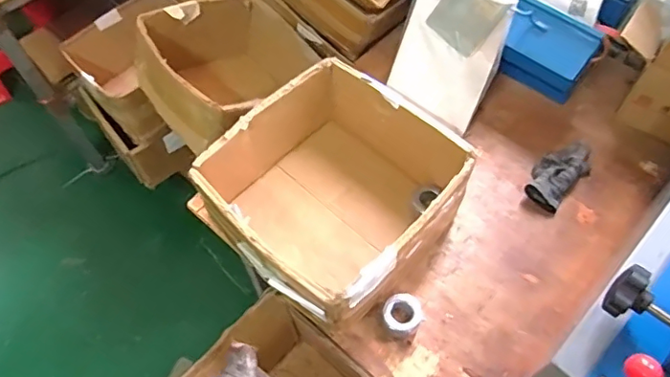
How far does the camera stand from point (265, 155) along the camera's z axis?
94.5cm

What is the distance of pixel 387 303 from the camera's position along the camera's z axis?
0.829m

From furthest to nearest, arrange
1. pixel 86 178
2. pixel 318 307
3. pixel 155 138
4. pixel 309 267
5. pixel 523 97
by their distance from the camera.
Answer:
pixel 86 178, pixel 155 138, pixel 523 97, pixel 309 267, pixel 318 307

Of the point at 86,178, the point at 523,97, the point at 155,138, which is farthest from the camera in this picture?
the point at 86,178

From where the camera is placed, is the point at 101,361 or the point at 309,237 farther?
the point at 101,361

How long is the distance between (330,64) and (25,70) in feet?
3.106

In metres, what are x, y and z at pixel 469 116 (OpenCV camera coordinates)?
(0.252, -0.135, 0.998)

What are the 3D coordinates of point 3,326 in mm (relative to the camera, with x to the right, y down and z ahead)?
(-955, 398, 1537)

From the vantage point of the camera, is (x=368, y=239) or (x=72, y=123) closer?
(x=368, y=239)

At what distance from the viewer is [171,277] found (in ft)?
5.135

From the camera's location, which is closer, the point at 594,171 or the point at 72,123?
the point at 594,171

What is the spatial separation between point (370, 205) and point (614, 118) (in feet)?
1.704

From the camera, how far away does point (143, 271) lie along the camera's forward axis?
1595 mm

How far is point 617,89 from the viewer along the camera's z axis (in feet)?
3.408

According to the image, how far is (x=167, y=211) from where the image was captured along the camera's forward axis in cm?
166.4

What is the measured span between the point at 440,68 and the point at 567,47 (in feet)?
0.704

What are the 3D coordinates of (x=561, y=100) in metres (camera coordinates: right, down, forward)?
(0.442, -0.171, 1.042)

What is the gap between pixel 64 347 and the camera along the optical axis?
4.874 ft

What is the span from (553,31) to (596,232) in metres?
0.349

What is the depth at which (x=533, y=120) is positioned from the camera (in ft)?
3.391

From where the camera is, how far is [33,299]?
1.584 m

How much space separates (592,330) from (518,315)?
0.225 metres

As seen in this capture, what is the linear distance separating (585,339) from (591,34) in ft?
1.685
